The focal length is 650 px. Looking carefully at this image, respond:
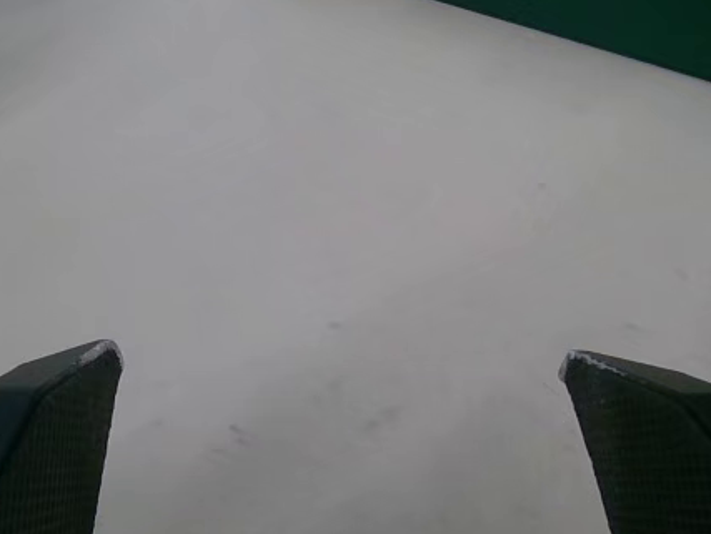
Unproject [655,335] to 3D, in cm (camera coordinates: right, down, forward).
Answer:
(6.9, 1.6, 15.7)

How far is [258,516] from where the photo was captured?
0.443 ft

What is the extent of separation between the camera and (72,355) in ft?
0.289

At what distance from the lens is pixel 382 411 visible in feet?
0.493

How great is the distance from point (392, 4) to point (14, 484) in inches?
8.32

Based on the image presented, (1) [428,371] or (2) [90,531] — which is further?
(1) [428,371]

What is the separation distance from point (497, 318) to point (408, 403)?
0.031 meters

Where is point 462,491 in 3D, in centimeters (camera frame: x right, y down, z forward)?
(2.2, 4.6, 13.3)

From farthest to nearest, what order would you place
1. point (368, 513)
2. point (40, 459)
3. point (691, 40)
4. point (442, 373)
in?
1. point (691, 40)
2. point (442, 373)
3. point (368, 513)
4. point (40, 459)

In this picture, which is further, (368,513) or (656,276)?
(656,276)

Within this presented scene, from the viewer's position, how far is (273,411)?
0.500 feet

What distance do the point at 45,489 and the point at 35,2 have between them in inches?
9.83

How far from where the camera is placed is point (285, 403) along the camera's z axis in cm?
15.4

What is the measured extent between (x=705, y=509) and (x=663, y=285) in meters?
0.103

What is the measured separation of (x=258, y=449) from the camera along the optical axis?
0.480 feet

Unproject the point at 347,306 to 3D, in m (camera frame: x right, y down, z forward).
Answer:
(-0.002, 0.010, 0.169)

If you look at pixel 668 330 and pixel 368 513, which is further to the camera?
pixel 668 330

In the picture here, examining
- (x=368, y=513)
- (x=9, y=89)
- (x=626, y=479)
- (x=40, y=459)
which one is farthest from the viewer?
(x=9, y=89)

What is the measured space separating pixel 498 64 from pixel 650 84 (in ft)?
0.142

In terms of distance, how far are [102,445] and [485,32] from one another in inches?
7.16

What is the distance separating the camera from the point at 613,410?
0.091 m

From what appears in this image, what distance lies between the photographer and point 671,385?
8.2cm

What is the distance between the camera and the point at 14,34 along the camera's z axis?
0.808 feet
